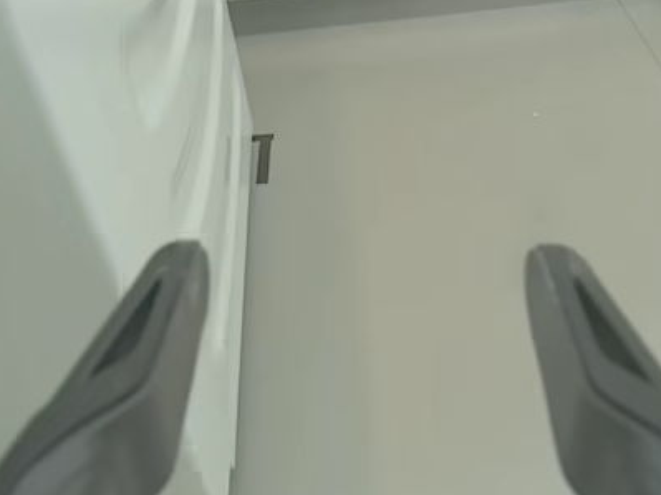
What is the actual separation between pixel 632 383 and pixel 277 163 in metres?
0.700

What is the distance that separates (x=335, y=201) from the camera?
724 mm

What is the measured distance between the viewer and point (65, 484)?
0.070 metres

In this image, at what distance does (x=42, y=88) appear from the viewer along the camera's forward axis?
26.5cm

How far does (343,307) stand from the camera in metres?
0.634

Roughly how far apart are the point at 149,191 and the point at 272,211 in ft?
1.116

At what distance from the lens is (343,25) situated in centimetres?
95.2

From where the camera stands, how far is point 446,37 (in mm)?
910

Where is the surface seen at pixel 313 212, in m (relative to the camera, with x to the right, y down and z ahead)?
(-0.016, -0.031, 0.717)

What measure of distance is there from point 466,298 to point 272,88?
0.359 metres

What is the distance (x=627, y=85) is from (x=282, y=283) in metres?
0.408

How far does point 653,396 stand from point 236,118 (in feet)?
2.075

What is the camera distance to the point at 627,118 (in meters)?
0.762

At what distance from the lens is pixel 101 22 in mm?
329

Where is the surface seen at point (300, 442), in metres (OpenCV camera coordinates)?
(-0.021, 0.127, 0.550)

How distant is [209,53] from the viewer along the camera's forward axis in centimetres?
58.2

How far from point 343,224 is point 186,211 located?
0.253 meters

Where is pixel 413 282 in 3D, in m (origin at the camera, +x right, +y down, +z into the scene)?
(0.063, 0.026, 0.644)
